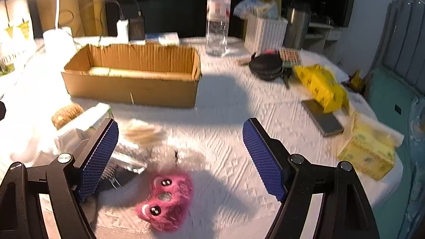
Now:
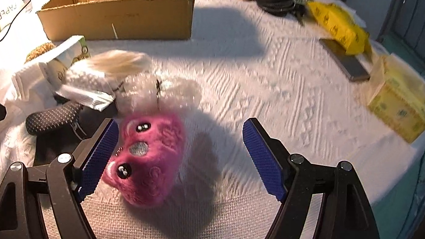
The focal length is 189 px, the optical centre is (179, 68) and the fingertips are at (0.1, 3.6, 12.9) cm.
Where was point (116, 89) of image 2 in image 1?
[146, 156]
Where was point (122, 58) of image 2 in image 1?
[145, 130]
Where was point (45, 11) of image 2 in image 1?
[70, 74]
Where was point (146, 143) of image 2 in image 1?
[170, 193]
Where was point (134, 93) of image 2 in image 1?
[159, 160]
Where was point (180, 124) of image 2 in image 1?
[191, 180]
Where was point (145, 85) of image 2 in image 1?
[167, 154]
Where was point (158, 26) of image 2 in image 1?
[169, 98]
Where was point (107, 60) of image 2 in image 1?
[134, 131]
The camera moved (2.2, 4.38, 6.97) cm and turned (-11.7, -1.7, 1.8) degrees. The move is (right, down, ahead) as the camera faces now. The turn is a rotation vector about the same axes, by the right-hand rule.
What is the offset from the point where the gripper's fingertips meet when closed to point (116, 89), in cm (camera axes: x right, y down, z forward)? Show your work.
Same point in image 1: (146, 156)
Lens distortion: noticeable, but triangulation still works here
With the camera's turn undone = (146, 156) rotated by (11.7, 1.7, -1.8) degrees = (156, 113)
Disparity in x = 156 - 116 = 40 px
Pixels from centre = 156 - 179 = -23 px
Depth = (focal length · move right - pixels from centre · move ahead) / disparity = (189 · 2.2 - (-23) · 6.97) / 40 = (415.8 - (-160.31)) / 40 = 576.11 / 40 = 14.4 cm
Right of the camera ≈ -5.1 cm
Down from the camera ≈ 1.6 cm
Offset = (right, down, depth) - fingertips = (-5.1, 1.6, 14.4) - (0.1, 3.6, 12.9) = (-5.2, -2.0, 1.5) cm
Between the fingers? no
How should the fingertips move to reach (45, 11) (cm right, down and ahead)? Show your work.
Same point in image 1: (70, 74)
Lens distortion: too large to triangulate
Depth by eye ≈ 23.3 cm
Right of the camera ≈ -21.2 cm
Down from the camera ≈ -8.9 cm
Offset = (right, down, depth) - fingertips = (-21.2, -8.9, 23.3) - (0.1, 3.6, 12.9) = (-21.3, -12.5, 10.4) cm
Between the fingers? no
